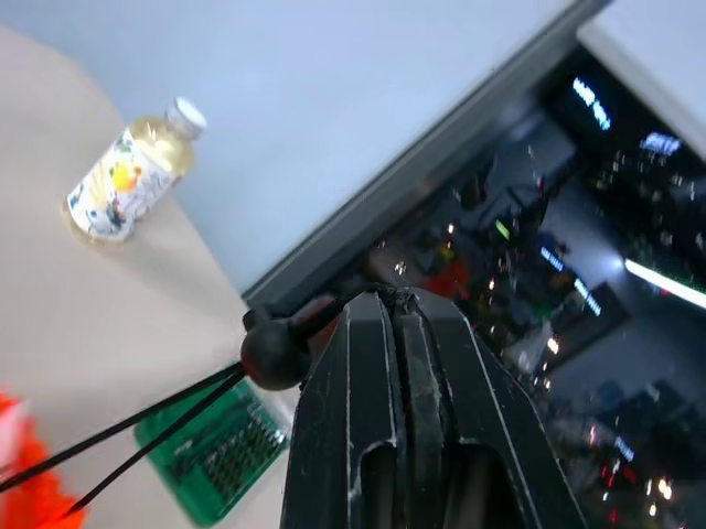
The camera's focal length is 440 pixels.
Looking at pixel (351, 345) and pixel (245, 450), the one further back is pixel (245, 450).
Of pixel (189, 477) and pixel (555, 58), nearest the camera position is pixel (189, 477).
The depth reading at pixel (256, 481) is 403 millimetres.
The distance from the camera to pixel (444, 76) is 709 millimetres.
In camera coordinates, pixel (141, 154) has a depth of 406 millimetres.
